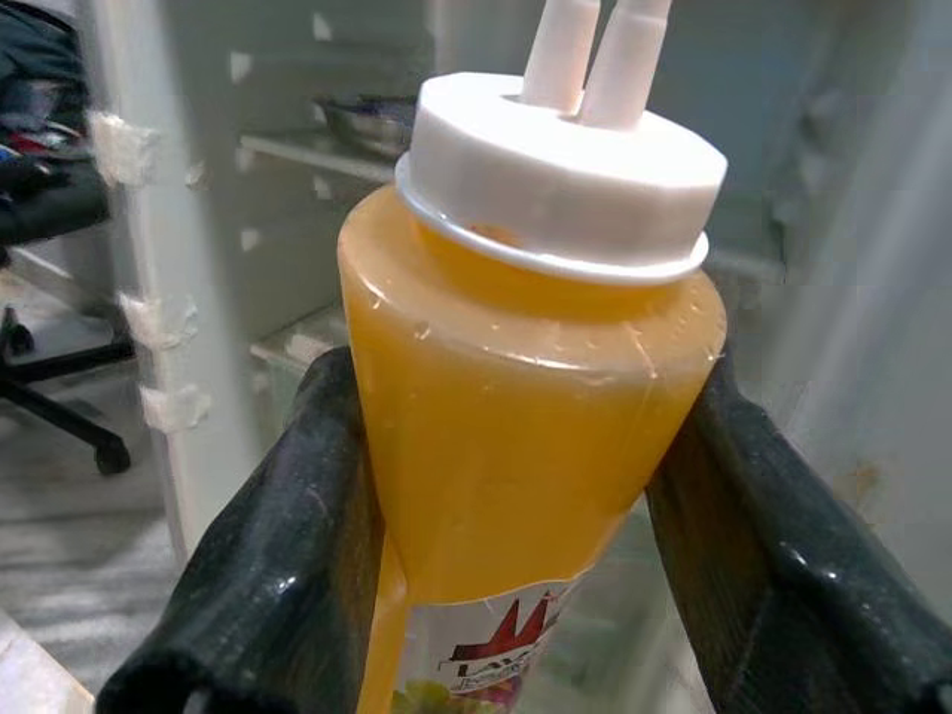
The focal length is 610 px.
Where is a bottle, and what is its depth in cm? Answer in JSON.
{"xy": [537, 326], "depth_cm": 5.9}
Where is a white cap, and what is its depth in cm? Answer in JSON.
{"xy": [606, 201], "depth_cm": 5.5}
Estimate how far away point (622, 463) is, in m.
0.069
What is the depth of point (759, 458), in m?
0.065
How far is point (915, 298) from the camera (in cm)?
18.2
